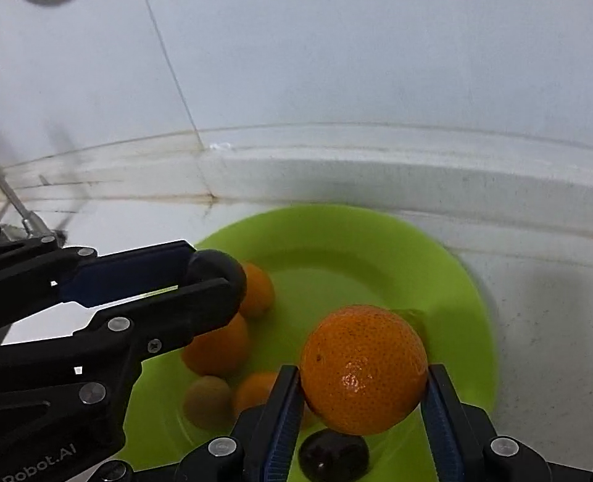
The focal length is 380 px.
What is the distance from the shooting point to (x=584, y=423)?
0.132 meters

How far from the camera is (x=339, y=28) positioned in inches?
7.87

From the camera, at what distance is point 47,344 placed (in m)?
0.086

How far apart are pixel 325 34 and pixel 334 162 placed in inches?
3.52

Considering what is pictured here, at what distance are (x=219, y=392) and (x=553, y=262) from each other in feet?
0.703

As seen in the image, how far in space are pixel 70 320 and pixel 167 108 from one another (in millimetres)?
196

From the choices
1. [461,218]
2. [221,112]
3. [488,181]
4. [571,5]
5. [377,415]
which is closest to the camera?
[377,415]

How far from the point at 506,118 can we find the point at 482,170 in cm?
3.7

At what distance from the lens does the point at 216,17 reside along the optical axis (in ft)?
0.724

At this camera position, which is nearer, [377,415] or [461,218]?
[377,415]

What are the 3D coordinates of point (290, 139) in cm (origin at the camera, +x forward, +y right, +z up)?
(27.6, -0.6, 7.5)

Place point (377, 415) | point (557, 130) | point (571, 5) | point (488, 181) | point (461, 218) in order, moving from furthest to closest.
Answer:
point (461, 218) > point (488, 181) > point (557, 130) > point (571, 5) > point (377, 415)

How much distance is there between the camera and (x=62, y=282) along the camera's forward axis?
12.4 cm

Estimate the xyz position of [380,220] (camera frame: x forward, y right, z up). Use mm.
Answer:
(236, 53, 14)

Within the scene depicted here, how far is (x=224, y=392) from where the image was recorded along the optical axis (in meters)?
0.177

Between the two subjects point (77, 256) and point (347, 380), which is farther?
point (77, 256)

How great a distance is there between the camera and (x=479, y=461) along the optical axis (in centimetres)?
6.1

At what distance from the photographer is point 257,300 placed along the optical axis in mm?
212

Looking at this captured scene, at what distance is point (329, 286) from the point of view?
0.230 m

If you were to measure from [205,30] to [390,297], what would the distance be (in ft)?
0.707

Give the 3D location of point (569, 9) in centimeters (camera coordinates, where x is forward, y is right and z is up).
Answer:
(13.2, 13.3, 12.7)

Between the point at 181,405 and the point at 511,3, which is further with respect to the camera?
the point at 181,405

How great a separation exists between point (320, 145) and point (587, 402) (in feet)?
0.778
